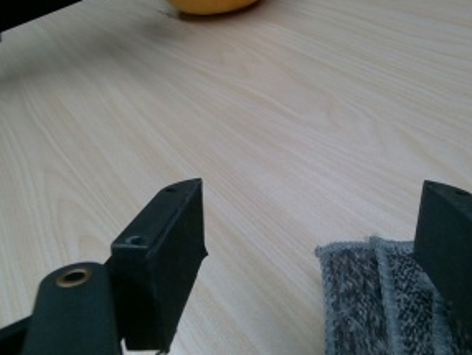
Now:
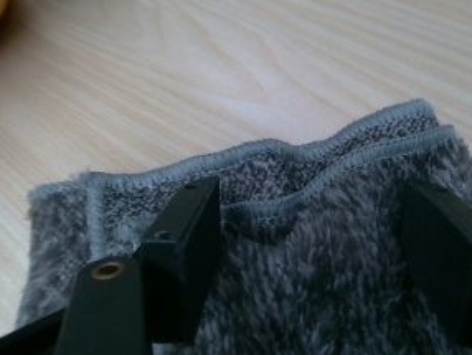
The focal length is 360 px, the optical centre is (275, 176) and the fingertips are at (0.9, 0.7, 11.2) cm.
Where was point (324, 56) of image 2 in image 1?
out of view
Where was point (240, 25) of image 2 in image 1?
[445, 141]
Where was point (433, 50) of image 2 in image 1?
out of view
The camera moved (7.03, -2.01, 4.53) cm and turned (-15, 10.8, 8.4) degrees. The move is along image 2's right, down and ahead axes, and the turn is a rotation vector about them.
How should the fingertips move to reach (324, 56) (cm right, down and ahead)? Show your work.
In image 1: out of view, so can't triangulate
Depth ~ 15.5 cm
Right of the camera = (x - centre x) * depth / focal length = (324 - 275) * 15.5 / 360 = 2.1 cm
Down from the camera = (y - centre y) * depth / focal length = (56 - 176) * 15.5 / 360 = -5.2 cm
Offset = (right, down, depth) - fingertips = (2.1, -5.2, 15.5) - (0.9, 0.7, 11.2) = (1.2, -5.9, 4.3) cm
If I closed now, would that point be between the fingertips? no
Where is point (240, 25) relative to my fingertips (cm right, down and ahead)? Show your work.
In image 1: (445, 141)
Lens distortion: small
Without the rotation = (445, 141) rotated by (15, -10.8, -8.4) degrees = (363, 27)
Disparity in x = 363 - 240 = 123 px
Pixels from centre = 363 - 275 = 88 px
Depth = (focal length * move right - pixels from centre * move ahead) / disparity = (360 * 7.03 - 88 * 4.53) / 123 = (2530.8 - 398.64) / 123 = 2132.16 / 123 = 17.3 cm
Right of the camera = (x - centre x) * depth / focal length = (240 - 275) * 17.3 / 360 = -1.7 cm
Down from the camera = (y - centre y) * depth / focal length = (25 - 176) * 17.3 / 360 = -7.3 cm
Offset = (right, down, depth) - fingertips = (-1.7, -7.3, 17.3) - (0.9, 0.7, 11.2) = (-2.6, -8.0, 6.1) cm
If I closed now, would that point be between the fingertips? no
